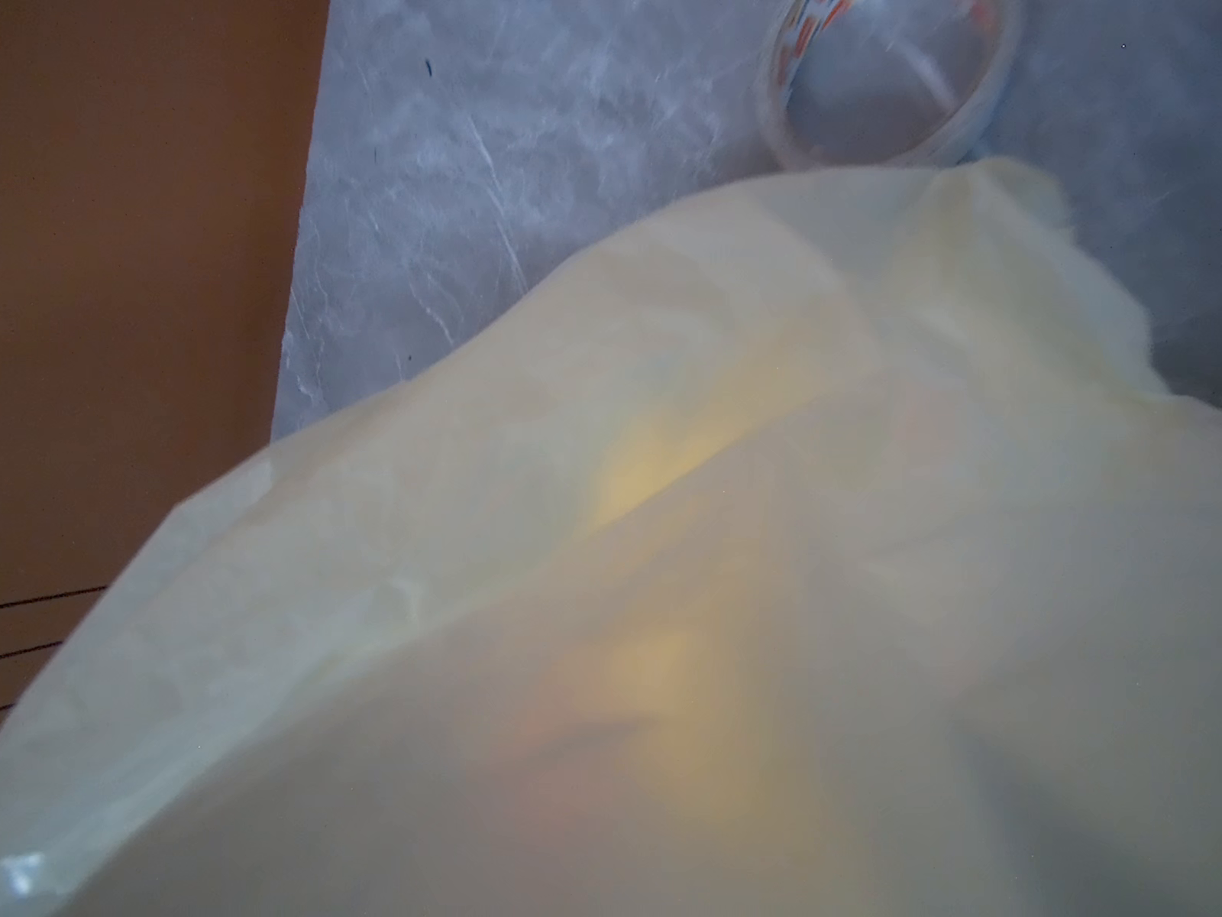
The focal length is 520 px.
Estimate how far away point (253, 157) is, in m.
0.410
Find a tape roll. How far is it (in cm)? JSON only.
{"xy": [889, 79], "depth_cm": 21.4}
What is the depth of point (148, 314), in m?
0.379
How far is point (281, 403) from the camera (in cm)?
40.3
